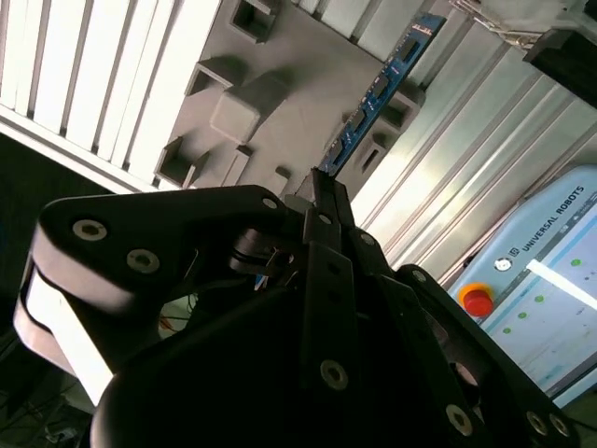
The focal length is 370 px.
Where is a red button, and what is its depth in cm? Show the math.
Position in the image: (478, 302)
Edges: (477, 290), (477, 316)
Size in pixels = 316 − 290 = 26 px
Physical size ≈ 2.9 cm
Depth = focal length × physical size / size in pixels = 370 × 2.9 / 26 = 41.3 cm
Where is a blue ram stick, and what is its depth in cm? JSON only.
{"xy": [422, 32], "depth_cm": 15.6}
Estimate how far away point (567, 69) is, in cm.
20.5
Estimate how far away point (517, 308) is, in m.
0.417
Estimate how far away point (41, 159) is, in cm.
141.9
